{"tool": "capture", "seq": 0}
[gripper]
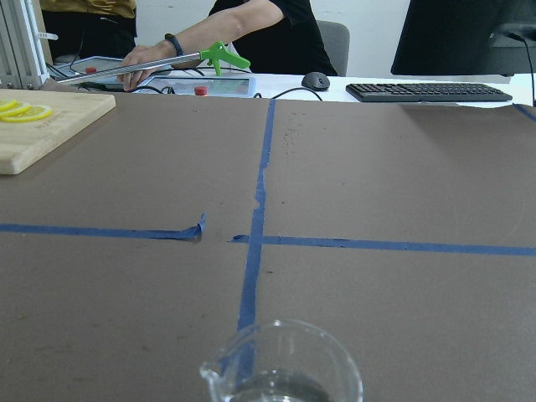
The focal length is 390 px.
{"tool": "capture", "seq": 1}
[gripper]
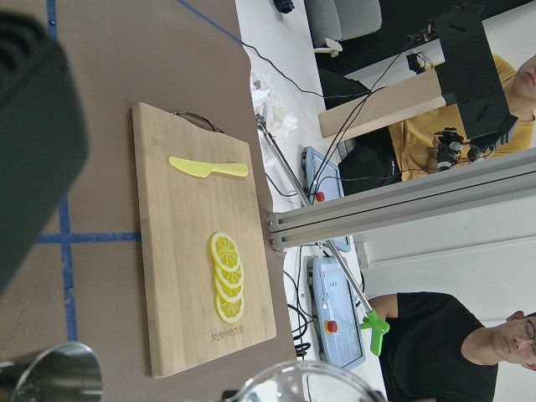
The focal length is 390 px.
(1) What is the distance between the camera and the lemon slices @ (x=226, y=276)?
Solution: around 21.0 in
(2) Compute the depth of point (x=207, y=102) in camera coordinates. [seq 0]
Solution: around 24.2 in
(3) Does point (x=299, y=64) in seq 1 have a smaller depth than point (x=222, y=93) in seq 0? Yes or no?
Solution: no
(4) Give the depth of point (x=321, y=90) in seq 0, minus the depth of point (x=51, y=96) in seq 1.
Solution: 41.1 in
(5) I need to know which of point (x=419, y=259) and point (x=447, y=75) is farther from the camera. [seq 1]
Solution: point (x=419, y=259)
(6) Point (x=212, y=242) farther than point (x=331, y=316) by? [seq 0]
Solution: around 2.4 in
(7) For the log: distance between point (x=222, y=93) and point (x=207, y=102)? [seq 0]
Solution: around 13.7 in
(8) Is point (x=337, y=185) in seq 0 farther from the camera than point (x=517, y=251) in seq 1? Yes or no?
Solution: no
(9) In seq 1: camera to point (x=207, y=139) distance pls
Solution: around 23.1 in
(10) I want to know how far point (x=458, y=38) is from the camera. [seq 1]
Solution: around 44.9 in
